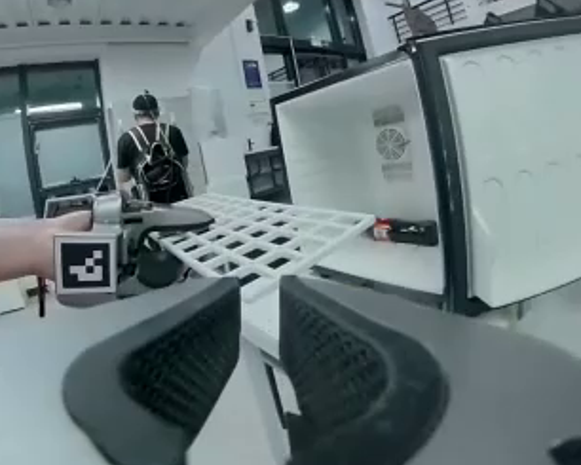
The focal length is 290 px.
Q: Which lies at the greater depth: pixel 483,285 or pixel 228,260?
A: pixel 483,285
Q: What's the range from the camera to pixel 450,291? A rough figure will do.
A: 46 cm
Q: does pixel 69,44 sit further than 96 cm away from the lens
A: yes
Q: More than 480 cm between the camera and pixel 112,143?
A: no
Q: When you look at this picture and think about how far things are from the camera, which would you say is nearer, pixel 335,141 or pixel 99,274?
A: pixel 99,274
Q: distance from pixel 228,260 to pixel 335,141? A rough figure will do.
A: 64 cm
